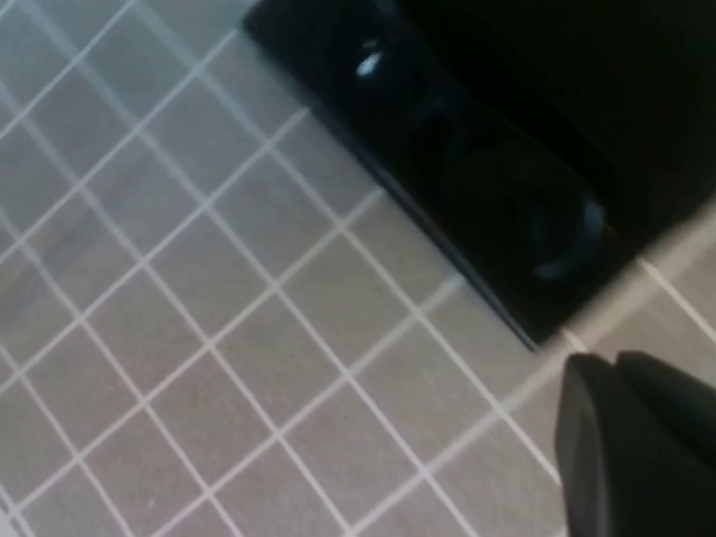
camera-to-case at pixel (x=583, y=77) distance - 25 centimetres
farther of point (x=561, y=218) and point (x=96, y=91) - point (x=96, y=91)
the case at pixel (x=583, y=77) / point (x=96, y=91) distance - 21 centimetres
Distance (point (x=159, y=480), point (x=561, y=218)) - 20 centimetres
point (x=159, y=480) distance from lens - 29 centimetres
closer to viewer point (x=27, y=93) vs point (x=387, y=444) - point (x=387, y=444)
